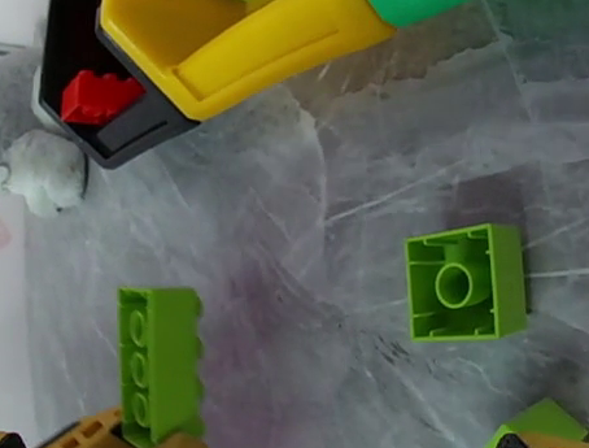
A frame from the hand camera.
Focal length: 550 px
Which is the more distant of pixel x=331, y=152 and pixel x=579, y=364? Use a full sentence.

Between pixel x=331, y=152 and pixel x=579, y=364, the object deeper in the scene is pixel x=331, y=152.

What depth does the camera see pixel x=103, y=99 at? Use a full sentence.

Judging by eye, pixel x=103, y=99 is 0.303 metres from the camera.

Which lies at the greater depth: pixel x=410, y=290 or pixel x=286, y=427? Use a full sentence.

Of the two, pixel x=410, y=290 and pixel x=286, y=427, the farther is pixel x=286, y=427.

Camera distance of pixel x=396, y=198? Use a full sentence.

Judging by eye, pixel x=396, y=198 is 0.199 metres from the camera.

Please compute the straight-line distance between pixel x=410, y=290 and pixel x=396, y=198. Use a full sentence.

As the crow flies, pixel x=410, y=290 to pixel x=396, y=198 is 0.047 metres.

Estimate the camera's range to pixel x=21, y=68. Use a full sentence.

The camera sees pixel x=21, y=68 at a depth of 0.430 metres.

